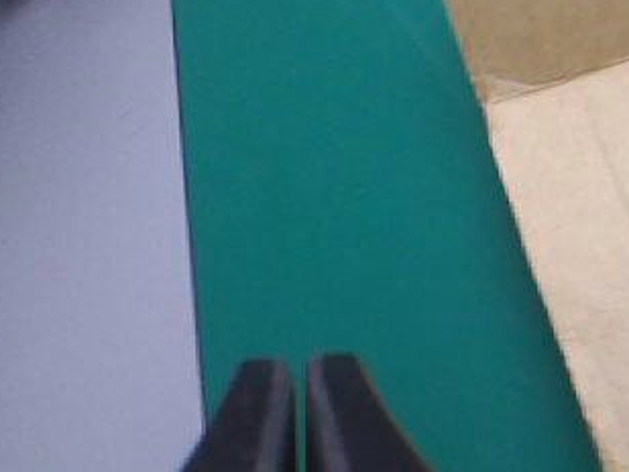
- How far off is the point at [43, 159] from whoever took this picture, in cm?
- 222.1 cm
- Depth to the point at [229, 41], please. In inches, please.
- 24.2 in
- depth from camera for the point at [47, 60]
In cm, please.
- 235.9 cm
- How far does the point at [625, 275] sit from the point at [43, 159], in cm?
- 197.6 cm
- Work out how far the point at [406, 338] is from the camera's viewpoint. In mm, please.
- 462 mm
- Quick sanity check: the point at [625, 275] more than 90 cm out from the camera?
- No
